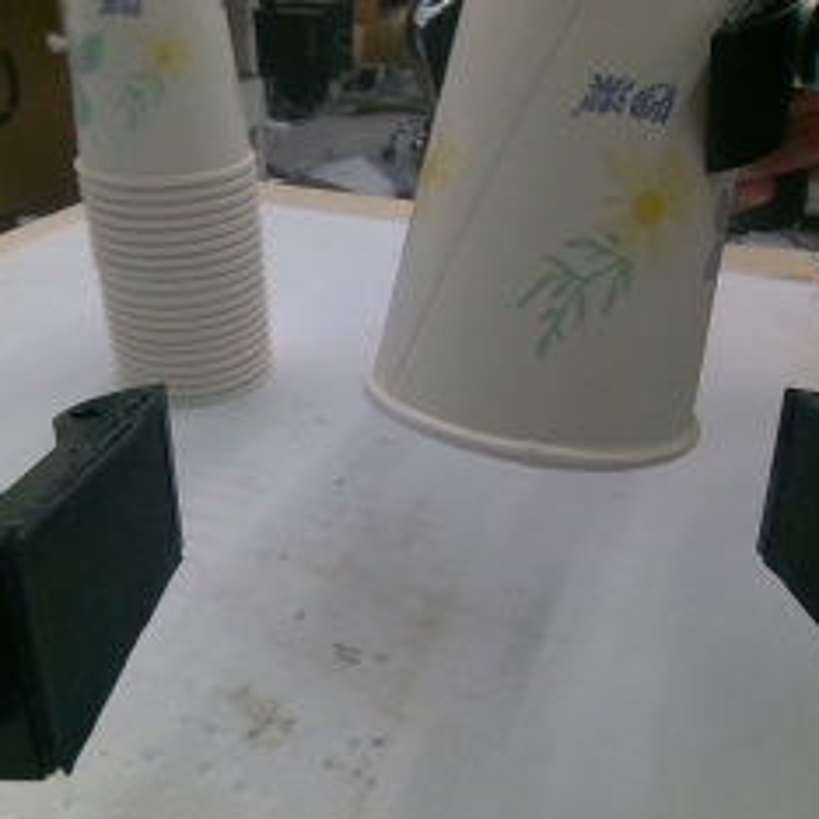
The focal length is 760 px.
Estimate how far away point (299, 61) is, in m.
3.47
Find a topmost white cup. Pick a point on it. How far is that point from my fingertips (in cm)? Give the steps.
Where the fingertips would meet: pixel (467, 470), depth ≈ 11.4 cm
Topmost white cup: pixel (159, 106), depth ≈ 27.9 cm
Ahead = object depth - fingertip depth = 27.9 - 11.4 = 16.5 cm
Right of the fingertips ≈ -9.9 cm
Down from the fingertips ≈ -12.3 cm
Distance = sqrt(ahead^2 + right^2 + down^2) = sqrt(16.5^2 + (-9.9)^2 + (-12.3)^2) = 22.8 cm
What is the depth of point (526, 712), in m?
0.21
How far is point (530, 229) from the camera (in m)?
0.13
